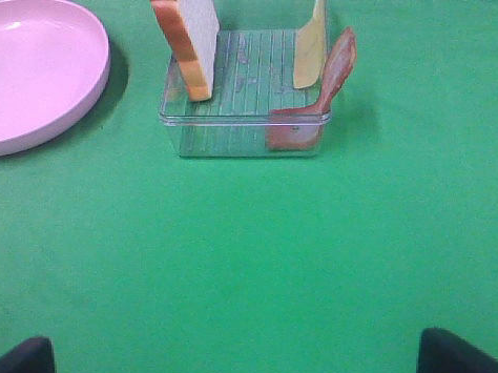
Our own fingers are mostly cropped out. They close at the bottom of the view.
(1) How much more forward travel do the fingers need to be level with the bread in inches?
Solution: About 13.8 inches.
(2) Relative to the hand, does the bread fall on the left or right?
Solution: That's left.
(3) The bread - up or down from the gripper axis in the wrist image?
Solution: Go up to aim at the bread.
